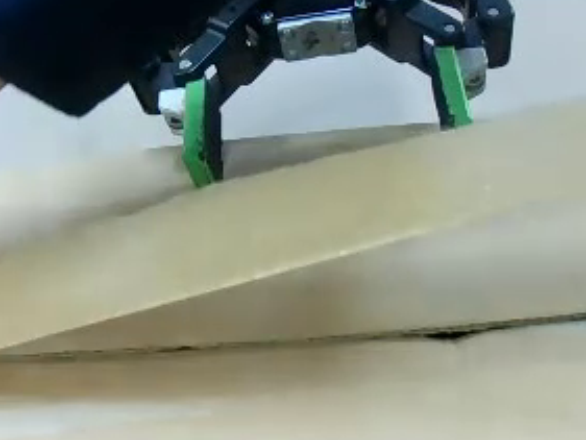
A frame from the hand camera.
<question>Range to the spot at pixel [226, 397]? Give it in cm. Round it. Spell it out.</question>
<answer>nineteen centimetres</answer>
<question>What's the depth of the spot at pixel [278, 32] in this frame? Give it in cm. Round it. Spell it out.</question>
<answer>thirty-two centimetres</answer>
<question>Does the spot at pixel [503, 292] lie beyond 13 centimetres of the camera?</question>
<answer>yes</answer>
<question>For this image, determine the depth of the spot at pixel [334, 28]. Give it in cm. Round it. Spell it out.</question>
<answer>thirty-two centimetres</answer>
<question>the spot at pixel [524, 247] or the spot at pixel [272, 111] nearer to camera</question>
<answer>the spot at pixel [524, 247]</answer>
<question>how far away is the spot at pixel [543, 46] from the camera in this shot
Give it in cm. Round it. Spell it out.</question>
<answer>sixty centimetres</answer>
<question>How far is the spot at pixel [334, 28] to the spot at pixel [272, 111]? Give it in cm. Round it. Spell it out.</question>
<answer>twenty-four centimetres</answer>
